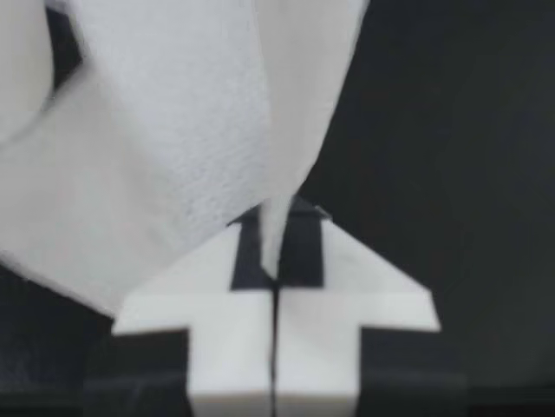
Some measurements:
Estimate depth: the spot at pixel (72, 378). 0.217m
How far from the camera would you say the spot at pixel (18, 355) is? 0.217m
Estimate the camera's range to the spot at pixel (316, 197). 0.273m
At what distance from the camera does the spot at pixel (84, 343) appear? 0.221m
Need depth of the spot at pixel (420, 275) from the camera. 0.271m
How far into the scene is the spot at pixel (449, 314), counting from the camera? 0.268m
how far away is the spot at pixel (404, 267) from the camera in this shot 0.271m
Now find how far the spot at pixel (316, 197) is from the spot at pixel (72, 378). 0.136m
